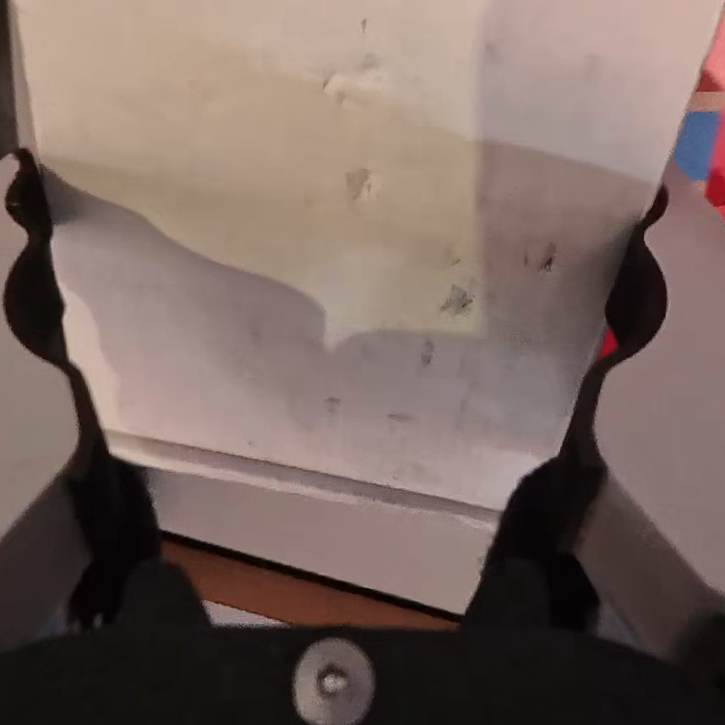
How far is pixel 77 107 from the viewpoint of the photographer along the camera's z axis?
0.343ft

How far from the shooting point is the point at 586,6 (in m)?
0.086

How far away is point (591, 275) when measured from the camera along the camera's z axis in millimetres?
118

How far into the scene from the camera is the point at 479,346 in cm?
13.1

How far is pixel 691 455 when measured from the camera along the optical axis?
0.249 feet

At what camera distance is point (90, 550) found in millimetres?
77

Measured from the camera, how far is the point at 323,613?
511 millimetres

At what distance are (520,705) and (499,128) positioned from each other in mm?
75

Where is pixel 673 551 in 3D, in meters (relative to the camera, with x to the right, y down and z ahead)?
(0.028, 0.016, 0.068)

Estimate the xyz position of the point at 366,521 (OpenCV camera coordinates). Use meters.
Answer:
(0.002, 0.092, 0.451)

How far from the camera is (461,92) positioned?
9.6 cm

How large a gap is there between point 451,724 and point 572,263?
0.080m

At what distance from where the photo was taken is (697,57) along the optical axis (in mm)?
90

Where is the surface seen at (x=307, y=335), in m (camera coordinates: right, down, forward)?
(-0.011, -0.006, 0.134)
